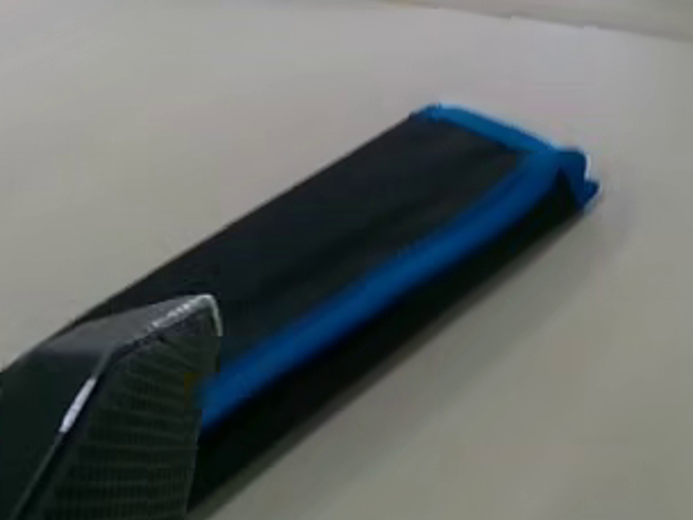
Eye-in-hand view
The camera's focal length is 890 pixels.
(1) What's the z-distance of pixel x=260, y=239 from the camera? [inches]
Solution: Looks like 10.0 inches.
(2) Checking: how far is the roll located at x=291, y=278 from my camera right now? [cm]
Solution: 23.2 centimeters or so.
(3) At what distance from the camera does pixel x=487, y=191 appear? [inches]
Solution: 9.1 inches from the camera.
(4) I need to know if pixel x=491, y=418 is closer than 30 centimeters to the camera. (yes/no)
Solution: Yes.
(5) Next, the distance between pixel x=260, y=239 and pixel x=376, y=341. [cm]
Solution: roughly 5.1 centimeters
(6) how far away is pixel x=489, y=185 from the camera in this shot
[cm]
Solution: Around 23.2 centimeters.
